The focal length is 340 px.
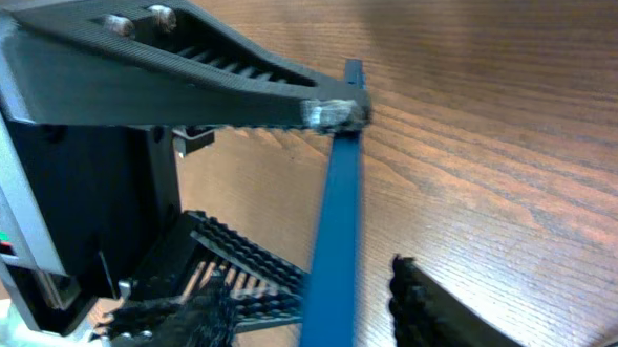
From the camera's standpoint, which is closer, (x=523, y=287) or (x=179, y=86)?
(x=179, y=86)

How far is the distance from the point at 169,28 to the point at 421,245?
24.1cm

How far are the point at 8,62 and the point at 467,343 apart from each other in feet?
0.317

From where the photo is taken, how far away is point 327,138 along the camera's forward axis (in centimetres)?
34.2

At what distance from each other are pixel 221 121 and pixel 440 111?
236mm

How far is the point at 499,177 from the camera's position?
0.244m

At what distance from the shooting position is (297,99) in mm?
80

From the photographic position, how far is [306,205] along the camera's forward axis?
349mm

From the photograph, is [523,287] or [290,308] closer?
[290,308]

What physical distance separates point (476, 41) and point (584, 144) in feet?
0.346

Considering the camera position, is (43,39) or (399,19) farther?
(399,19)

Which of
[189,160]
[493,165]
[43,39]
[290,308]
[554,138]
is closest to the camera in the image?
[43,39]

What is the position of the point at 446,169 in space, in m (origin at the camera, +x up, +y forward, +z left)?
(0.003, 0.268, -0.107)

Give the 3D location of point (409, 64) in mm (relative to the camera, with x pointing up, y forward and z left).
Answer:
(94, 296, -87)

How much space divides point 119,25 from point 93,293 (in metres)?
0.101

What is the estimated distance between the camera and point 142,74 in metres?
0.069

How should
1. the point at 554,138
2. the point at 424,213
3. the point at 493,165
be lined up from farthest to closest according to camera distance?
1. the point at 424,213
2. the point at 493,165
3. the point at 554,138

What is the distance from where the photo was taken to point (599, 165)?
211mm

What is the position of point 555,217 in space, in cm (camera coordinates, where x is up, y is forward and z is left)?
(-2.9, 22.2, -15.9)

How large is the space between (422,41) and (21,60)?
0.289 meters

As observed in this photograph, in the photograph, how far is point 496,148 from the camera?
0.247 m

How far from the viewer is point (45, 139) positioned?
0.265ft

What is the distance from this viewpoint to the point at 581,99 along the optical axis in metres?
0.221
